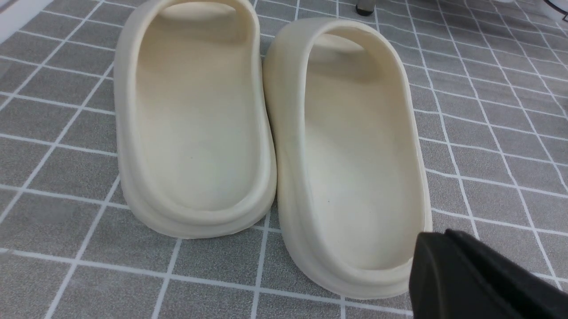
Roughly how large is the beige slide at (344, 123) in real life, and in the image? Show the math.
True size ≈ 18.1 cm
Edges: (333, 18), (364, 299)
Size in pixels = sqrt((364 - 333)^2 + (299 - 18)^2) = 283 px
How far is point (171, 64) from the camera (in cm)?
31.2
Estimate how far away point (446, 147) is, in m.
0.340
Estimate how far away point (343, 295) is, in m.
0.221
